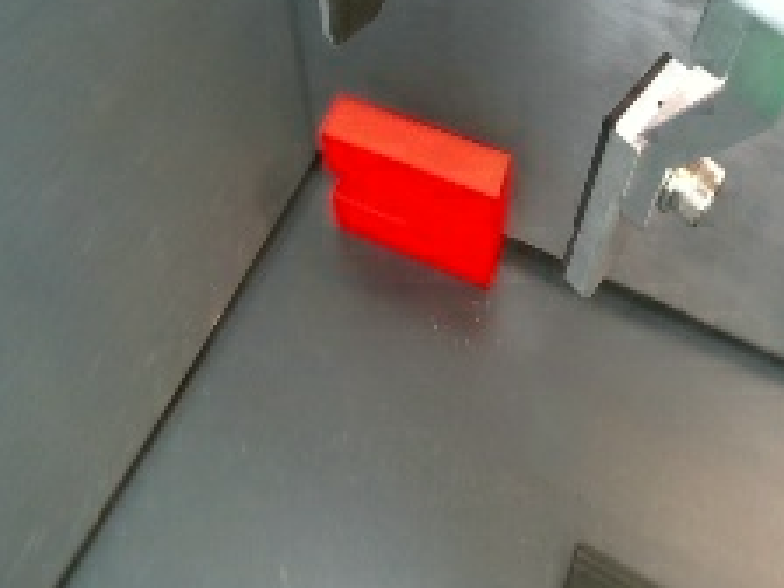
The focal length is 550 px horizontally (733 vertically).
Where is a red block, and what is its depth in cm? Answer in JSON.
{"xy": [428, 194], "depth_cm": 29.1}
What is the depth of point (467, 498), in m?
0.265
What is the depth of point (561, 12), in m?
0.307
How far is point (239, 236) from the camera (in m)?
0.319
